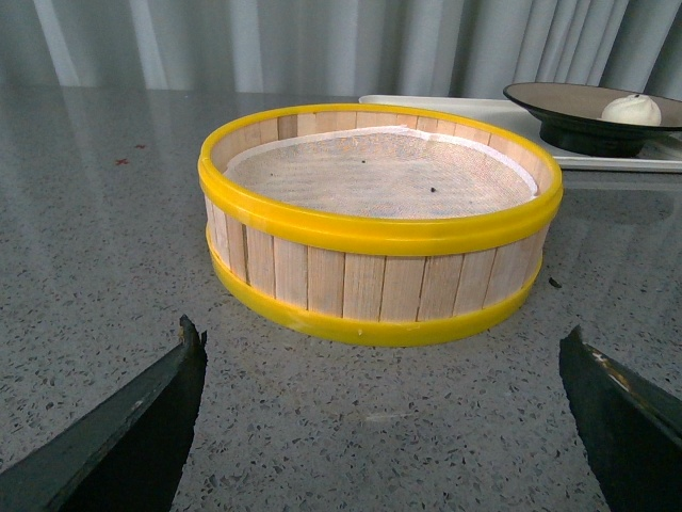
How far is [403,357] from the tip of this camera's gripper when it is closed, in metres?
0.11

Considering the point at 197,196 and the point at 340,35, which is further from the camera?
the point at 340,35

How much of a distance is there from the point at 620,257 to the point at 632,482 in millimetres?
261

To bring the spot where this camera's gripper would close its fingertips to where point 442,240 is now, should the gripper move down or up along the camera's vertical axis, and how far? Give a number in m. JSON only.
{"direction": "up", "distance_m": 0.031}

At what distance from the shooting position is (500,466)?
6.18 inches

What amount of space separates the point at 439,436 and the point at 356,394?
1.51 inches

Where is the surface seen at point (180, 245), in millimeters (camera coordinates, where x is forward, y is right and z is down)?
(282, -106, -11)

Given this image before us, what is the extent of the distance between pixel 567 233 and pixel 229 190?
0.26 m

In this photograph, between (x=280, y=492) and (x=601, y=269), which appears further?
(x=601, y=269)

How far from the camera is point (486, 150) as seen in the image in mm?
326

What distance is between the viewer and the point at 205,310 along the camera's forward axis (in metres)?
0.23

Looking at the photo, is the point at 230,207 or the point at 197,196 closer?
the point at 230,207

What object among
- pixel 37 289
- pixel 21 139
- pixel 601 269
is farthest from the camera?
pixel 21 139

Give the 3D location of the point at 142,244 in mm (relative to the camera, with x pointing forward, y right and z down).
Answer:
(281, -131, -12)

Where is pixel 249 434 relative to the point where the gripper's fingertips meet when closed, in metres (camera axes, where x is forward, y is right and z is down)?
(0.063, -0.044, 0.046)

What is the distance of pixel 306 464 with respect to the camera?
0.511 feet

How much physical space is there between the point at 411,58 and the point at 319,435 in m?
0.68

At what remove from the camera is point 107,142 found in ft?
1.50

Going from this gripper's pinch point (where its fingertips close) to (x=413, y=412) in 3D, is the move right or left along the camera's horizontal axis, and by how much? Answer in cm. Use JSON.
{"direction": "right", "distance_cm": 2.2}

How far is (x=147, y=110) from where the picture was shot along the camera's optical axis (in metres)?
0.59

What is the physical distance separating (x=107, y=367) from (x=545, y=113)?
479mm

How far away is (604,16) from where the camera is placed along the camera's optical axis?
648 mm

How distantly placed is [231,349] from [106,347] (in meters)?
0.06

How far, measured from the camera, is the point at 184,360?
8.6 cm

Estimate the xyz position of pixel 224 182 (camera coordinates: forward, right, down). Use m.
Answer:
(0.208, -0.057, -0.039)

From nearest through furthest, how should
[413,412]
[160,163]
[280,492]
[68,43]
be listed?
[280,492] < [413,412] < [160,163] < [68,43]

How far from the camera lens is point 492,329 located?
224mm
